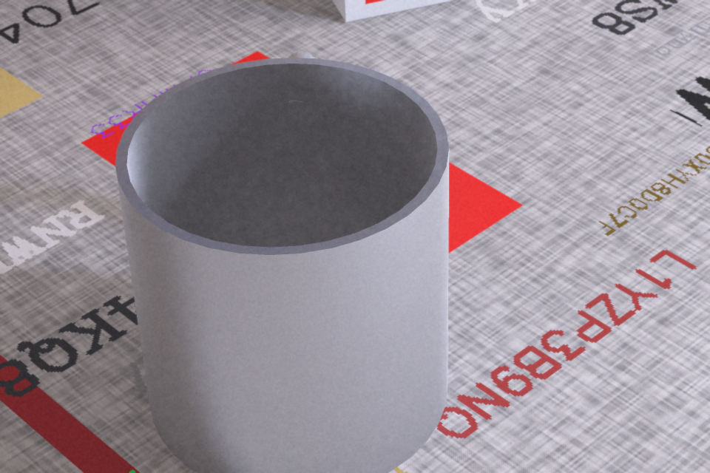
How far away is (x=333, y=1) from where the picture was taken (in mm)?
677

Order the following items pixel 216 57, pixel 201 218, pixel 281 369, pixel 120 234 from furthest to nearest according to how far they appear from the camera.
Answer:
pixel 216 57, pixel 120 234, pixel 201 218, pixel 281 369

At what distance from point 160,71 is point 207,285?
0.224 meters

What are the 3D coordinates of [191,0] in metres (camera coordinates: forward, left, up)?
(0.682, 0.064, 0.092)

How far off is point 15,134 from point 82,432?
15.4 cm

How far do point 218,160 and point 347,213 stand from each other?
4.3cm

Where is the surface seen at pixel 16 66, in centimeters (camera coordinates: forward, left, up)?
(64.9, 12.6, 6.3)

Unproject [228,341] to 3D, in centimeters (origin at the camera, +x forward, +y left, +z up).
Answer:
(44.4, 3.2, -2.7)

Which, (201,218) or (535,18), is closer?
(201,218)

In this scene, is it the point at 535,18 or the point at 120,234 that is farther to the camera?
the point at 535,18

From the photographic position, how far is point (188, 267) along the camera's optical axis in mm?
434

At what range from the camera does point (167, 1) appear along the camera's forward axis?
26.87 inches

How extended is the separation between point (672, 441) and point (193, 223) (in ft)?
0.494

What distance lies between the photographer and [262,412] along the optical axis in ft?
1.502

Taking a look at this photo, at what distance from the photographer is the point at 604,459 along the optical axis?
1.592ft

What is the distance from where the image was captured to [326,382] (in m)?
0.452

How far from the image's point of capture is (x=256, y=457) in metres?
0.469

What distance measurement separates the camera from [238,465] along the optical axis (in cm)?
47.3

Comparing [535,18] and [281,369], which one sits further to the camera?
[535,18]

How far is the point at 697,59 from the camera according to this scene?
0.640 m

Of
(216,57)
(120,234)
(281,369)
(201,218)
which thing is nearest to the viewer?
(281,369)

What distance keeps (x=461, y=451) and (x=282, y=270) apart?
9.4cm

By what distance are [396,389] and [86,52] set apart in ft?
0.806
